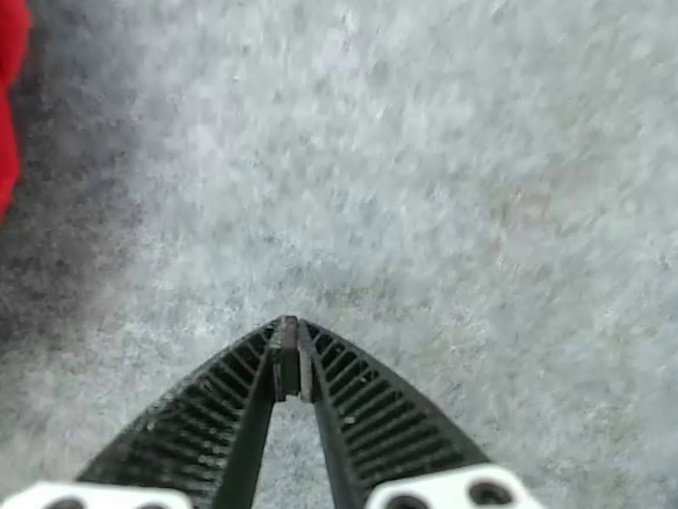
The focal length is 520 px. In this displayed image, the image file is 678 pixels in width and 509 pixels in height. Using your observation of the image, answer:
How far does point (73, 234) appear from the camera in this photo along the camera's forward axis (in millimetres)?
156

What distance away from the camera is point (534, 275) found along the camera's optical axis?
6.57 inches

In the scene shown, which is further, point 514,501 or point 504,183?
point 504,183

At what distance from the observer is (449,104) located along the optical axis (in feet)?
0.550

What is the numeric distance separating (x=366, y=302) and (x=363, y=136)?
0.171ft

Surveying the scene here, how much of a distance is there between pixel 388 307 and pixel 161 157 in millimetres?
83

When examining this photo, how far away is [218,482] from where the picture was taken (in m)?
0.081

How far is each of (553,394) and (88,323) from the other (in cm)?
14.3

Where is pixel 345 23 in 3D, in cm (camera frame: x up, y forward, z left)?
(7.2, 16.5, -0.2)

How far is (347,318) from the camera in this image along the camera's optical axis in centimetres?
16.1

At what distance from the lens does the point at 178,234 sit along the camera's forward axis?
159 mm

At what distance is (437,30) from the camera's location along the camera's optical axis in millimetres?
168

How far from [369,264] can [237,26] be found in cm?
8.4

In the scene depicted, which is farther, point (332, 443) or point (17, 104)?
point (17, 104)

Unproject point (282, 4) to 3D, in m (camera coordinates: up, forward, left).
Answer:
(0.077, 0.162, 0.017)

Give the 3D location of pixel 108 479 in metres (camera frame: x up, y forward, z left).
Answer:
(-0.034, 0.080, 0.035)

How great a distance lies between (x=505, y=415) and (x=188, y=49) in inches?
5.85

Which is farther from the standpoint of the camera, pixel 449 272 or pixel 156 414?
pixel 449 272

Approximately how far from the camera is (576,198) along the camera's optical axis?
0.169m

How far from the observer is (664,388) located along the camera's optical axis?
168mm

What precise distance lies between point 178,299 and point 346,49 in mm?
93
